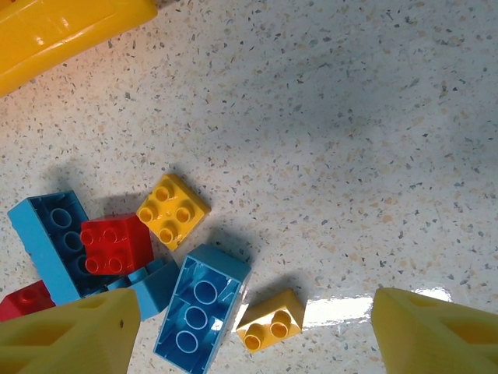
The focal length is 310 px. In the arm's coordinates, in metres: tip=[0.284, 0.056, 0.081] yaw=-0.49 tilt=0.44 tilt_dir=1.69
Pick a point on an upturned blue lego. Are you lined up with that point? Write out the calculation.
Upturned blue lego: at (198, 308)
Going straight down, the gripper lands at: (289, 241)
Gap right in the image ≈ -0.045 m
Gap up in the image ≈ -0.032 m
Image right, in the arm's axes = (cos(yaw), sin(yaw)) = (cos(-0.49), sin(-0.49)) = (0.882, -0.471)
Image up, in the arm's axes = (-sin(yaw), cos(yaw)) = (0.471, 0.882)
Move = gap right · image right + gap up · image up = -0.045 · (0.882, -0.471) + (-0.032) · (0.471, 0.882) = (-0.055, -0.007) m
Goal = tip + move = (0.284, 0.056) + (-0.055, -0.007) = (0.229, 0.049) m
Distance to move = √((-0.055)² + (-0.007)²) = 0.055 m
Lined up (within 0.02 m)? 0.055 ≥ 0.02, so no
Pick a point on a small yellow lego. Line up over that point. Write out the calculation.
Small yellow lego: at (270, 321)
Going straight down, the gripper lands at: (289, 241)
Gap right in the image ≈ -0.007 m
Gap up in the image ≈ -0.036 m
Image right, in the arm's axes = (cos(yaw), sin(yaw)) = (cos(-0.49), sin(-0.49)) = (0.882, -0.471)
Image up, in the arm's axes = (-sin(yaw), cos(yaw)) = (0.471, 0.882)
Move = gap right · image right + gap up · image up = -0.007 · (0.882, -0.471) + (-0.036) · (0.471, 0.882) = (-0.023, -0.028) m
Goal = tip + move = (0.284, 0.056) + (-0.023, -0.028) = (0.261, 0.028) m
Distance to move = √((-0.023)² + (-0.028)²) = 0.036 m
Already lined up (within 0.02 m)? 0.036 ≥ 0.02, so no
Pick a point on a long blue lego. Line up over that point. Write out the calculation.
Long blue lego: at (48, 238)
Going straight down, the gripper lands at: (289, 241)
Gap right in the image ≈ -0.129 m
Gap up in the image ≈ 0.002 m
Image right, in the arm's axes = (cos(yaw), sin(yaw)) = (cos(-0.49), sin(-0.49)) = (0.882, -0.471)
Image up, in the arm's axes = (-sin(yaw), cos(yaw)) = (0.471, 0.882)
Move = gap right · image right + gap up · image up = -0.129 · (0.882, -0.471) + 0.002 · (0.471, 0.882) = (-0.113, 0.063) m
Goal = tip + move = (0.284, 0.056) + (-0.113, 0.063) = (0.171, 0.119) m
Distance to move = √((-0.113)² + 0.063²) = 0.129 m
Already lined up (within 0.02 m)? 0.129 ≥ 0.02, so no
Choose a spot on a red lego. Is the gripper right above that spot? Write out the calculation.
Red lego: at (116, 243)
Going straight down, the gripper lands at: (289, 241)
Gap right in the image ≈ -0.094 m
Gap up in the image ≈ -0.002 m
Image right, in the arm's axes = (cos(yaw), sin(yaw)) = (cos(-0.49), sin(-0.49)) = (0.882, -0.471)
Image up, in the arm's axes = (-sin(yaw), cos(yaw)) = (0.471, 0.882)
Move = gap right · image right + gap up · image up = -0.094 · (0.882, -0.471) + (-0.002) · (0.471, 0.882) = (-0.084, 0.043) m
Goal = tip + move = (0.284, 0.056) + (-0.084, 0.043) = (0.200, 0.099) m
Distance to move = √((-0.084)² + 0.043²) = 0.094 m
Lined up (within 0.02 m)? 0.094 ≥ 0.02, so no
